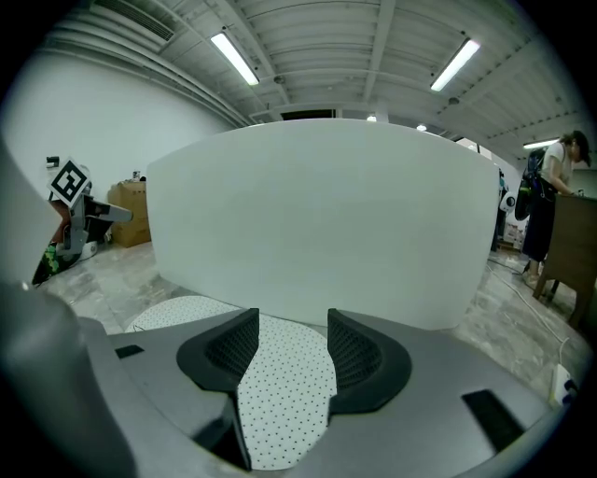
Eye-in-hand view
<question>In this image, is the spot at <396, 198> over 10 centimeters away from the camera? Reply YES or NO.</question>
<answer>YES</answer>
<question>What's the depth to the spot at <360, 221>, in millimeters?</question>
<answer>284 millimeters</answer>
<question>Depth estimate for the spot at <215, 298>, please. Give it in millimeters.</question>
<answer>424 millimeters</answer>
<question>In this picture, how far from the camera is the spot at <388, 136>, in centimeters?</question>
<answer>23.2 centimeters</answer>
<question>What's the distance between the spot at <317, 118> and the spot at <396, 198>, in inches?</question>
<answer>149.6 inches</answer>
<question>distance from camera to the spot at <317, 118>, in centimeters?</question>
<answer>278.0 centimeters</answer>
